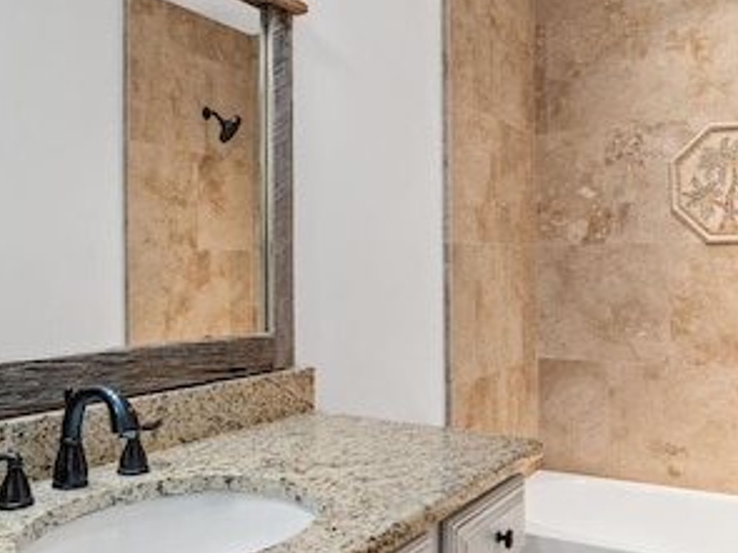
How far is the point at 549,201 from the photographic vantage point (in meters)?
3.24

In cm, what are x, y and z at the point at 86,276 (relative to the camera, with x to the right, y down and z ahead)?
(-49, 0, 131)

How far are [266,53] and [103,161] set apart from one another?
516mm

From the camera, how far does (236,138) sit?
1.63 metres

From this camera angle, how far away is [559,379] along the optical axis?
3.21 metres

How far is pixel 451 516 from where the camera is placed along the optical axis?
1.16m

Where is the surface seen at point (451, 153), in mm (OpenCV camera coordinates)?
(263, -394, 2508)

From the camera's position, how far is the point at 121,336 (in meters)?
1.36

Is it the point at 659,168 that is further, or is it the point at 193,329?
the point at 659,168

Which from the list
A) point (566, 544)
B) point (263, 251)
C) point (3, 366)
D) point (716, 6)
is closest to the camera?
point (3, 366)

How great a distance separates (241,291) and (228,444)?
350 mm

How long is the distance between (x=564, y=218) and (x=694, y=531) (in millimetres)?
1283

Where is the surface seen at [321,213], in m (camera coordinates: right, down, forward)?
(-0.12, -0.15, 1.88)

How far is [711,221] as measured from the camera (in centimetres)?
292

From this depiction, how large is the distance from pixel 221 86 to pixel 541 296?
2.00 m

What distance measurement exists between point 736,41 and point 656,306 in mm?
1013

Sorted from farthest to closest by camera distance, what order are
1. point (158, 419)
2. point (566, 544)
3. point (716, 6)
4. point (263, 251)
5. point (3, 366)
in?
point (716, 6), point (566, 544), point (263, 251), point (158, 419), point (3, 366)

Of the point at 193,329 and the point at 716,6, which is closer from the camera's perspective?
the point at 193,329

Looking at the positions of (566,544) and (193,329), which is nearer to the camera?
(193,329)

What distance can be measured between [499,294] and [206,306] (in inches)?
61.7

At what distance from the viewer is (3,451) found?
109 cm

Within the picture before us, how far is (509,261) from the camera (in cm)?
297

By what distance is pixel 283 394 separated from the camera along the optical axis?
1686 mm
